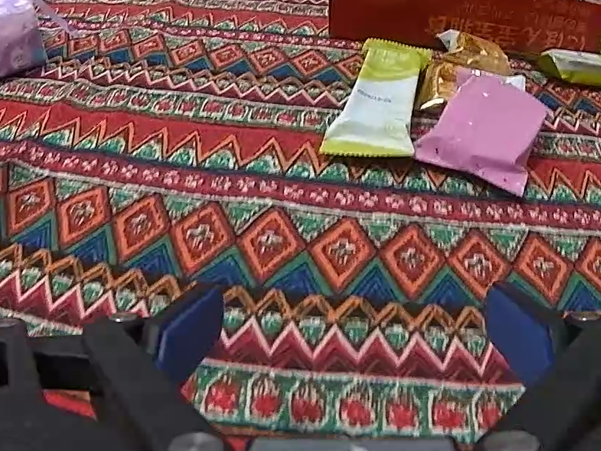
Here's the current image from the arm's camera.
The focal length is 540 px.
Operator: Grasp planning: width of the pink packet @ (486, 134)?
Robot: around 6.2 cm
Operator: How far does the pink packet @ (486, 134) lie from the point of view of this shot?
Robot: around 33.2 cm
